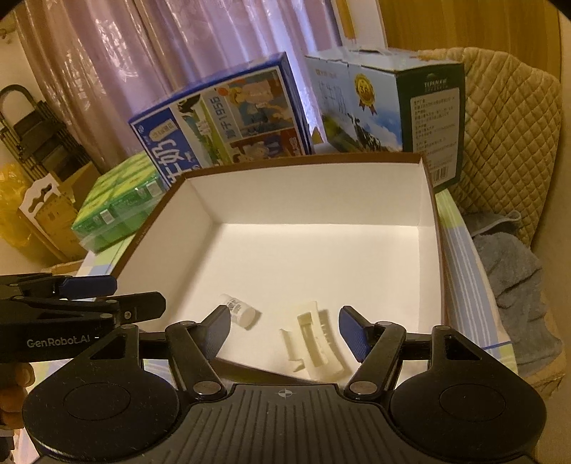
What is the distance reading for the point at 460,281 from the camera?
0.269 meters

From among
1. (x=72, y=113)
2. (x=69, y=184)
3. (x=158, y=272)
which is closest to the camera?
(x=158, y=272)

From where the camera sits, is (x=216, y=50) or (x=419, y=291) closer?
(x=419, y=291)

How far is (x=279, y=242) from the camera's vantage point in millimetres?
393

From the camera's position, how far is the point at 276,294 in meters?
0.335

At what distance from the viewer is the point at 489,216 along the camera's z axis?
0.489 meters

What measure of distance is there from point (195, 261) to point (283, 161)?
21.1cm

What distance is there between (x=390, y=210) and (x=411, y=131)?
0.351 feet

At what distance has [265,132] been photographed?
0.383 metres

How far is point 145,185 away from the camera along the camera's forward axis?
0.470m

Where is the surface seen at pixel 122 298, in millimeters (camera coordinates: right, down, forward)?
(-100, 32, 141)

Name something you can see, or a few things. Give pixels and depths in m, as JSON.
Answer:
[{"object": "cream clip", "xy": [317, 339], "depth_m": 0.266}]

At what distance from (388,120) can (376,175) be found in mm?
76

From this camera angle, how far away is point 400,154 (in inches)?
10.45

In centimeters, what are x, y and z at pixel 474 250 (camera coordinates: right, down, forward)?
(24.8, 0.5, 28.7)

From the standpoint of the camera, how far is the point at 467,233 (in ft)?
1.004

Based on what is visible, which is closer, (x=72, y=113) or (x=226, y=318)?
(x=226, y=318)

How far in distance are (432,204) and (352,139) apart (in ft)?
0.842
